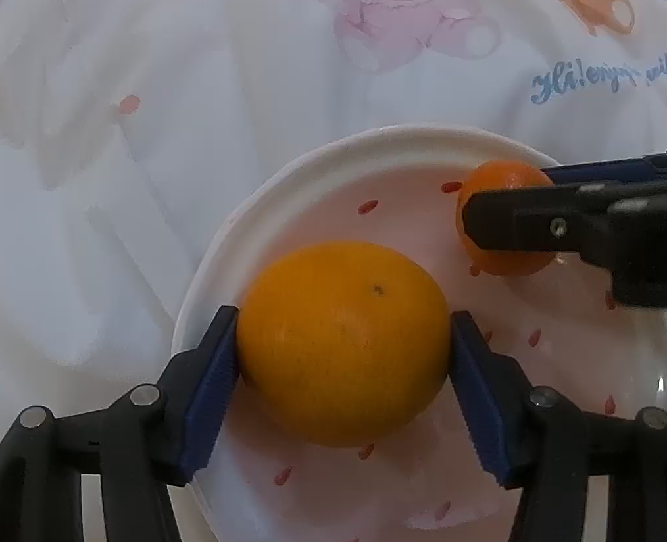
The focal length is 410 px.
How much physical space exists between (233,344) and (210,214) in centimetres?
6.3

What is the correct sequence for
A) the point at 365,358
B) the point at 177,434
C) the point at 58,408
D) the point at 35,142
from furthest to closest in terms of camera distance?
the point at 35,142 > the point at 58,408 > the point at 365,358 > the point at 177,434

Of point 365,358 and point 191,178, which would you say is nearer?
point 365,358

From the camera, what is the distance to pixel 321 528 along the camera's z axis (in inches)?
4.80

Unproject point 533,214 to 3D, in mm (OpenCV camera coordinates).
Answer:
(54, -14, 99)

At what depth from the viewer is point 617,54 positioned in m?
0.20

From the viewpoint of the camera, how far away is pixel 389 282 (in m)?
0.10

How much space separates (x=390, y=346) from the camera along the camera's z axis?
3.72 inches

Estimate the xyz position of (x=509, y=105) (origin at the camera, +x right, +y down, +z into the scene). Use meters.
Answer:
(0.090, -0.082, 0.180)

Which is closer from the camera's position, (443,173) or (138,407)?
(138,407)

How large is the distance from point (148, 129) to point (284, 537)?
0.17 metres

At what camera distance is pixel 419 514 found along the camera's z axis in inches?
5.19

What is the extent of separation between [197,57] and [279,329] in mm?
143

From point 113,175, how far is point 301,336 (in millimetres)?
113

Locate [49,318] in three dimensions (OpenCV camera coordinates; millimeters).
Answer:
(-108, 22, 127)

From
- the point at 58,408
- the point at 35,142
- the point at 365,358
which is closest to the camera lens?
the point at 365,358

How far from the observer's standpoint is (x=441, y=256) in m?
0.16

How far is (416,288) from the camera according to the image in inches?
4.07

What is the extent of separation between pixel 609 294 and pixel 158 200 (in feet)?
0.65

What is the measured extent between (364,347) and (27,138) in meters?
0.18

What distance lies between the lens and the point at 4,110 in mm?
146

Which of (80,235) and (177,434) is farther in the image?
(80,235)

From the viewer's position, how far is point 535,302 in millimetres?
162
